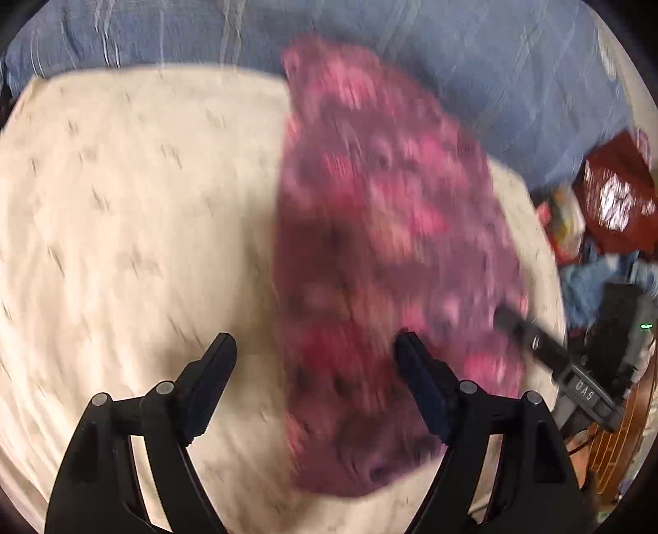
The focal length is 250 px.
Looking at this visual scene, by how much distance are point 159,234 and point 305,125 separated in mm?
126

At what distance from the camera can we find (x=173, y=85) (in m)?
0.137

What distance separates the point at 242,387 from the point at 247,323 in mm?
34

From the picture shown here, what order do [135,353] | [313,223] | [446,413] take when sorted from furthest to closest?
[313,223], [135,353], [446,413]

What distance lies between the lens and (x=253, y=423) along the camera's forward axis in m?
0.113

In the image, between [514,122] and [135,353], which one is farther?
[514,122]

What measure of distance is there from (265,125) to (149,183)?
0.089 metres

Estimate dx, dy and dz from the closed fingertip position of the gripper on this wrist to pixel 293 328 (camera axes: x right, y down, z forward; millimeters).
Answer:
(-15, -6, 0)

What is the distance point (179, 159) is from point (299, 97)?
0.109 meters

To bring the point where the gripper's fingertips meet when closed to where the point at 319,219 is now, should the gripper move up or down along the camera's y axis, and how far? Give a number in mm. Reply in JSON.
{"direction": "up", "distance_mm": 68}

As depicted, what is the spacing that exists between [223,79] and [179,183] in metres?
0.113

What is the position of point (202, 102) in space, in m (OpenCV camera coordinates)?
(-0.092, -0.131, 0.143)

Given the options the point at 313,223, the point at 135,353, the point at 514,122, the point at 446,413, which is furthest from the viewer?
the point at 514,122

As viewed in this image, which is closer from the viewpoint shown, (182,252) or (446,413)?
(446,413)

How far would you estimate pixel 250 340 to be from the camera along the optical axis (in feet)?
0.402

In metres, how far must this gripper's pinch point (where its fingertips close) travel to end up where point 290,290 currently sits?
0.032

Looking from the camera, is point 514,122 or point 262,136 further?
point 514,122

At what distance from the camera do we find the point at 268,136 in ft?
0.503

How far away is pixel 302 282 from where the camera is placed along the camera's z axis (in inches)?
5.40

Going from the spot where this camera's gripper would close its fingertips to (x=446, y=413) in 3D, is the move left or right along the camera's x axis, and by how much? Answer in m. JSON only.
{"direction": "right", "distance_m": 0.040}

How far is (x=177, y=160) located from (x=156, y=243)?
0.187 ft

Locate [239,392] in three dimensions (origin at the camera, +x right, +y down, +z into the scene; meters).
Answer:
(-0.043, 0.061, 0.114)

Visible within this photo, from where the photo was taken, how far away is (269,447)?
4.40 inches

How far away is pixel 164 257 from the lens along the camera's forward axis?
11.4 cm

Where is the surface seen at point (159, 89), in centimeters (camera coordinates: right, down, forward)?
(-13.4, -15.3, 13.2)

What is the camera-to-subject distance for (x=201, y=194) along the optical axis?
0.129m

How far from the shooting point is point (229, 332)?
0.119 meters
